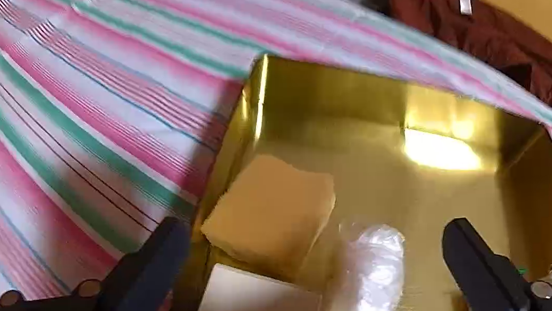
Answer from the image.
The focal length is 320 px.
Question: Compared with 9 centimetres, is the yellow sponge block at 272,223 wider? Answer yes or no.
Answer: no

Question: compared to the yellow sponge block at 272,223, is the gold tin at 422,100 farther from or closer to the camera?
Answer: farther

Question: From the camera's view, to reach the yellow sponge block at 272,223, which way must the gold tin at 422,100 travel horizontally?
Answer: left

Question: On screen, is the gold tin at 422,100 positioned down or up compared with the yellow sponge block at 272,223?
Answer: up

